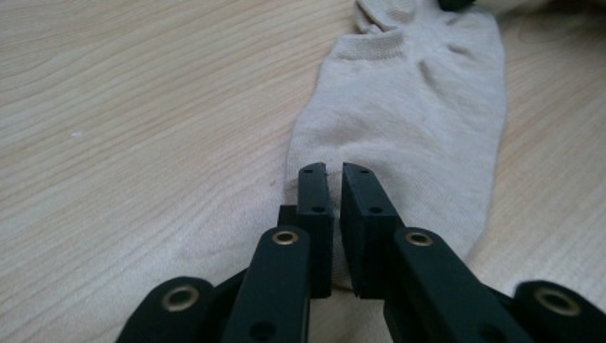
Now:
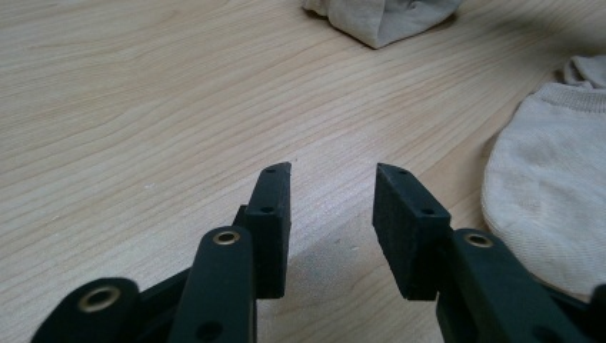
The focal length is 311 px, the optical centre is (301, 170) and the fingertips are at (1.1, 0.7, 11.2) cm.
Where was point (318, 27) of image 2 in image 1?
out of view
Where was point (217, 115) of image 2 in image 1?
[155, 60]
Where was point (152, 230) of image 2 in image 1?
[78, 177]
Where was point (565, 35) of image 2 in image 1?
out of view
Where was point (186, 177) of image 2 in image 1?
[117, 124]
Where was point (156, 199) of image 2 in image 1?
[83, 146]
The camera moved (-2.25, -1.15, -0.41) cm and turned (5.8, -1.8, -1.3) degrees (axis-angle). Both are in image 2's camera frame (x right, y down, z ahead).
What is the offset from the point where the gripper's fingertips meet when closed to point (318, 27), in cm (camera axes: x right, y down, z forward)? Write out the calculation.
In image 1: out of view, so can't triangulate
Depth by eye ≈ 22.3 cm
Right of the camera = (x - centre x) × depth / focal length = (318 - 301) × 22.3 / 311 = 1.2 cm
Down from the camera = (y - centre y) × depth / focal length = (27 - 170) × 22.3 / 311 = -10.3 cm
From the fingertips = (right, down, depth) - fingertips = (1.2, -10.3, 22.3) - (1.1, 0.7, 11.2) = (0.1, -11.0, 11.1) cm
Would closing now pinch that exact spot? no
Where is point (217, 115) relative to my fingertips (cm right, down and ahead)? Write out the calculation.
In image 1: (155, 60)
Lens distortion: small
Without the rotation = (155, 60) rotated by (-5.8, 1.8, 1.3) degrees = (173, 93)
Shift in x = 173 - 217 = -44 px
Pixels from centre = 173 - 301 = -128 px
Depth = (focal length × move right - pixels from centre × move ahead) / shift = (311 × (-2.25) - (-128) × (-0.41)) / (-44) = (-699.75 - 52.48) / (-44) = -752.23 / (-44) = 17.1 cm
Right of the camera = (x - centre x) × depth / focal length = (217 - 301) × 17.1 / 311 = -4.6 cm
Down from the camera = (y - centre y) × depth / focal length = (115 - 170) × 17.1 / 311 = -3.0 cm
From the fingertips = (right, down, depth) - fingertips = (-4.6, -3.0, 17.1) - (1.1, 0.7, 11.2) = (-5.7, -3.7, 5.9) cm
Would closing now pinch that exact spot? no
